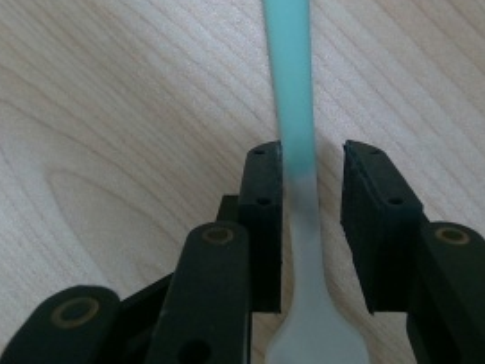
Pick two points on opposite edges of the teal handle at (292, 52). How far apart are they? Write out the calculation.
Real span: about 1.0 cm
Opposite edges: (270, 55), (311, 51)
Apparent span = sqrt((311 - 270)^2 + (55 - 51)^2) = 41 px
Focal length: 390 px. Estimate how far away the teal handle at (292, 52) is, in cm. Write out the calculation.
Depth = focal length * real span / apparent span = 390 * 1.0 / 41 = 9.5 cm
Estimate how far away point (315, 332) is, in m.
0.108
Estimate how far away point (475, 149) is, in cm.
12.3
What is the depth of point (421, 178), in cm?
12.3
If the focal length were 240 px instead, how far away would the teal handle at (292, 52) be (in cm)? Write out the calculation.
Depth = focal length * real span / apparent span = 240 * 1.0 / 41 = 5.9 cm
